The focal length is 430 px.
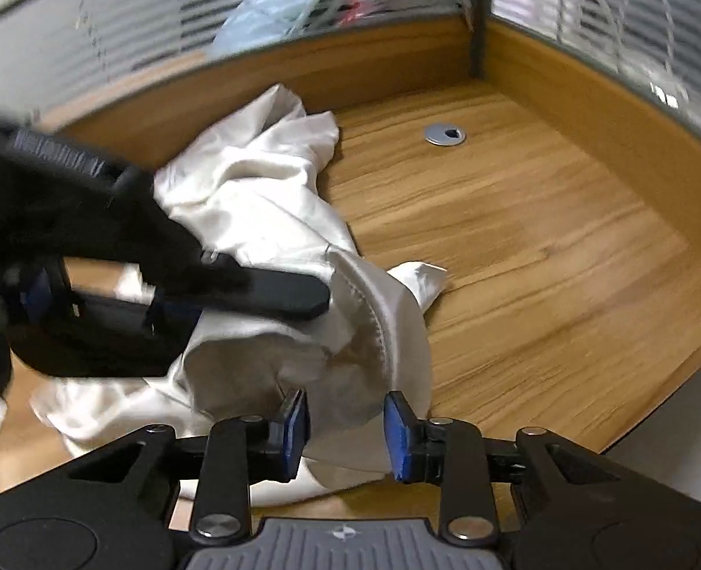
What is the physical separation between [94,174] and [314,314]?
0.09 meters

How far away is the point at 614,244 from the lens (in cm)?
43.3

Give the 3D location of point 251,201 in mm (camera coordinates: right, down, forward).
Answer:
(-108, -92, 459)

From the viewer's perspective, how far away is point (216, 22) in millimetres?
522

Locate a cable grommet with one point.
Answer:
(444, 134)

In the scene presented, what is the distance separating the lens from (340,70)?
625 mm

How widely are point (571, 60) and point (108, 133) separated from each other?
686 mm

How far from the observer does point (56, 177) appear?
0.12m

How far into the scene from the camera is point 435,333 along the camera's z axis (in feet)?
1.27

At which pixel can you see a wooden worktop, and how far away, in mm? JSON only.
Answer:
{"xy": [559, 234], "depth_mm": 451}

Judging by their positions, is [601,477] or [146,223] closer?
[601,477]

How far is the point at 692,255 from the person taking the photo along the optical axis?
15.99 inches

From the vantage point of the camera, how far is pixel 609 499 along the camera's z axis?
0.06m

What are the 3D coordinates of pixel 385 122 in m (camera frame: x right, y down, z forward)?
(0.055, -0.252, 0.634)

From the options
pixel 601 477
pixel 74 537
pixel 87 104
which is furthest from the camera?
pixel 87 104

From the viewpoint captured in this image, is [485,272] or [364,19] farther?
[364,19]

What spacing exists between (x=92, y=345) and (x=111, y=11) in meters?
0.54

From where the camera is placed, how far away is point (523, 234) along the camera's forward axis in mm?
456

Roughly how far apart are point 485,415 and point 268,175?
36.7 cm
